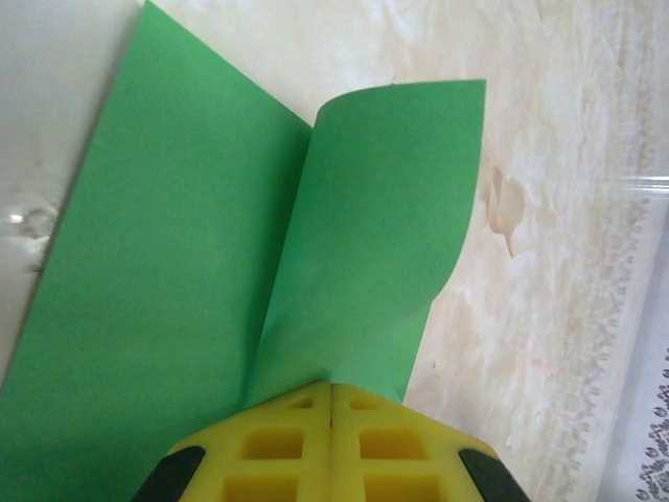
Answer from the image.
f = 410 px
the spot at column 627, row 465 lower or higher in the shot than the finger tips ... lower
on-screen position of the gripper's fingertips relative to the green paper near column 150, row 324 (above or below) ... below
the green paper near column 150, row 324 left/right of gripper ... left
